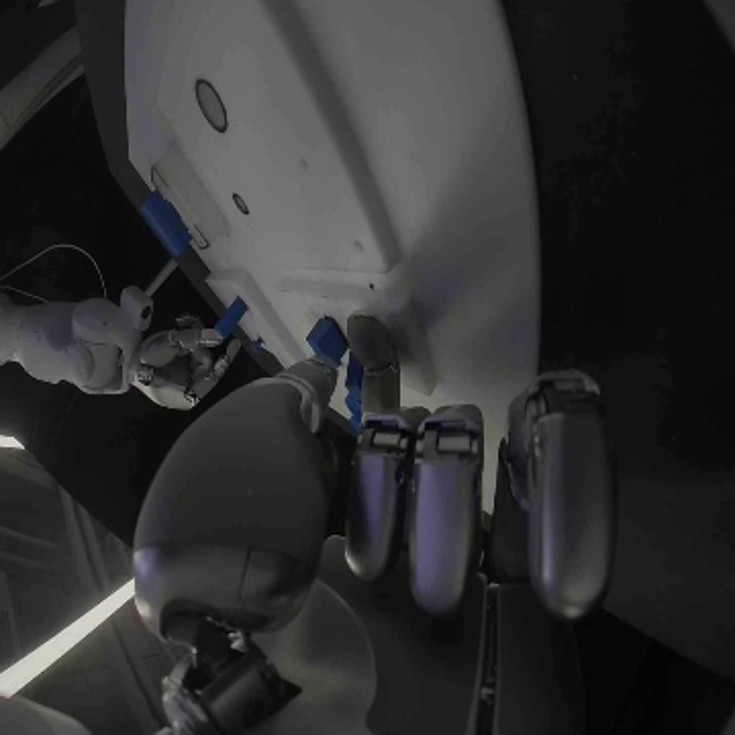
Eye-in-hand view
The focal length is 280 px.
farther from camera: point 519,362 or point 323,107?
point 519,362
Please determine how far apart point 519,362 and point 158,137 are. Report lengths in millimeters.
272 millimetres
camera to point 158,137 distance pls
Report lengths in millimeters.
155 millimetres
What distance is point 297,192 from the camera at? Report lengths in millimeters.
102 millimetres
How far from the camera would you say point 176,243 is? Report lengths in millimeters.
239 millimetres
Is it more than 200 millimetres from the camera to point 356,309?
no
I want to know how far point 356,309 is from point 176,243. Report lengths in millimeters.
231 millimetres
